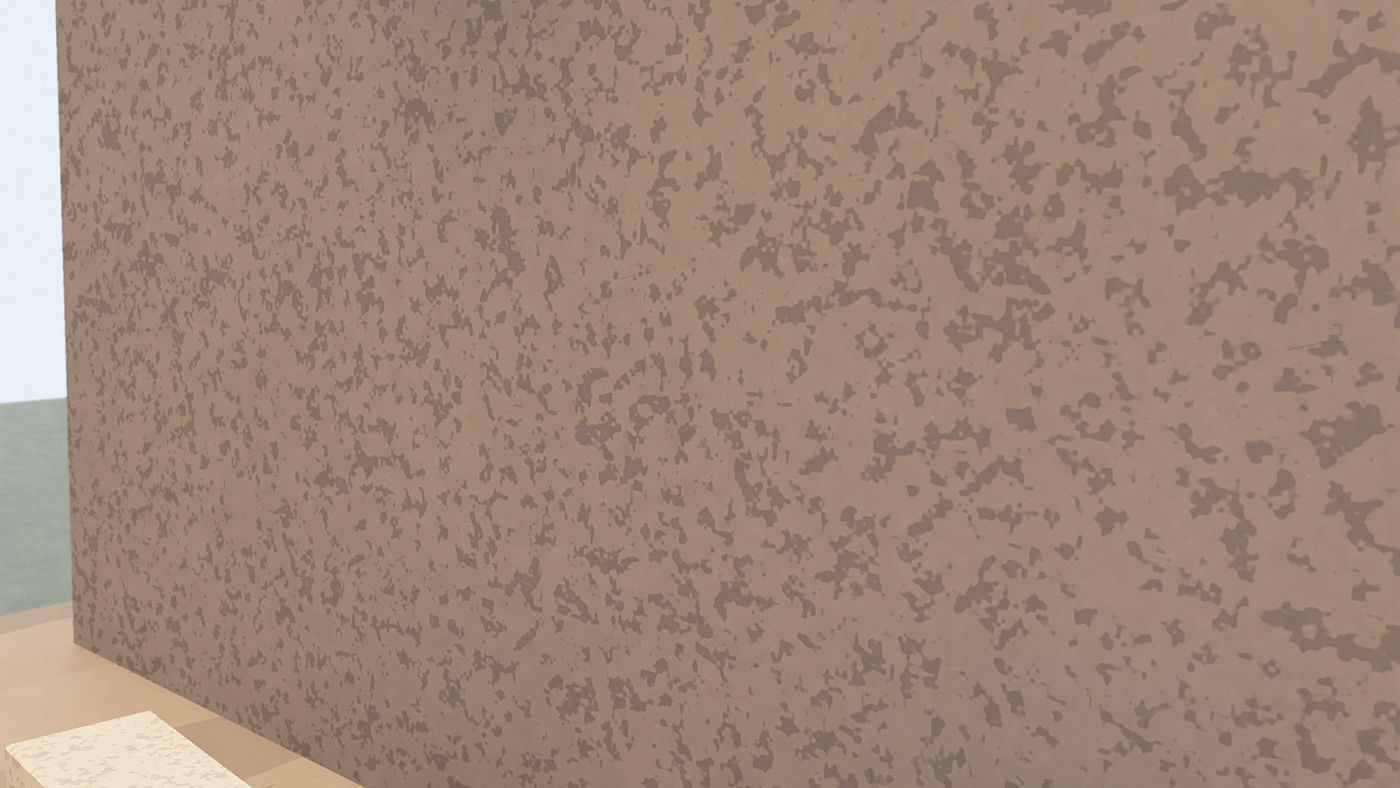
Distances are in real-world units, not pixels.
How distant is the point at <1142, 338> from the point at <657, 555>?
approximately 9.6 centimetres
distance camera the point at <1213, 270>
approximately 17.2 centimetres
What distance separates the point at <422, 409> from the camera?
approximately 27.2 centimetres
Determine the distance from the point at <149, 739> to the point at <422, 409>.
approximately 8.0 centimetres
which is deeper the point at <605, 540> or the point at <1142, 338>
the point at <605, 540>
What depth does the camera see the point at <149, 739> at?
approximately 23.3 centimetres
